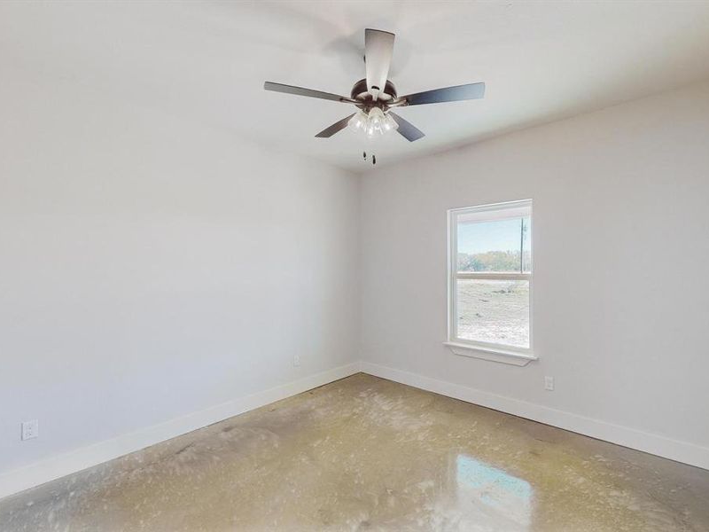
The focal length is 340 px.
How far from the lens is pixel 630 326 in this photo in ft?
8.80

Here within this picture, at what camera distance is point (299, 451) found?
2496 millimetres

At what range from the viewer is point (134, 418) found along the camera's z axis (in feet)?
8.12

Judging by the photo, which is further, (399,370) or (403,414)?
(399,370)

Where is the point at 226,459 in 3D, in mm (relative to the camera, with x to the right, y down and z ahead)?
(-917, 1381, 2367)

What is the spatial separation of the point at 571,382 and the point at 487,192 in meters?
1.83

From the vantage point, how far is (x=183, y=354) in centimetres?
277

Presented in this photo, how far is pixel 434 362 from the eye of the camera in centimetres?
378

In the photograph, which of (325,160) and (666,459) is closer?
(666,459)

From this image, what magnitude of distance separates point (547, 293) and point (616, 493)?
4.84 feet

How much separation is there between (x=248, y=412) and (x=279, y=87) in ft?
9.12

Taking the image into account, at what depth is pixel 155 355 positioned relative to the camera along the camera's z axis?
2.61m

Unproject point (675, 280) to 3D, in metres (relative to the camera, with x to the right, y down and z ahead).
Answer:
(2.28, 0.10, 2.52)

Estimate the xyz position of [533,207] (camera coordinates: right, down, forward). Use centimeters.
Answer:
(161, -53, 315)

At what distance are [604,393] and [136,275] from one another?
3775 millimetres

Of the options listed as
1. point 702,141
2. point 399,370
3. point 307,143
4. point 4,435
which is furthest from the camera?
point 399,370

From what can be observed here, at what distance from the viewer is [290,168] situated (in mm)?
3641

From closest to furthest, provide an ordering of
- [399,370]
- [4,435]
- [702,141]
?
[4,435], [702,141], [399,370]

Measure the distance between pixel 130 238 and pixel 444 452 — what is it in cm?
284

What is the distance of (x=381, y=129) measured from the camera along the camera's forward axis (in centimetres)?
211

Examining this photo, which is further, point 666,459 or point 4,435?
point 666,459

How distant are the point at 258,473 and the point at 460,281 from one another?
2627 millimetres

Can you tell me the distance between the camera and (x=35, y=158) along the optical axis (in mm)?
2069
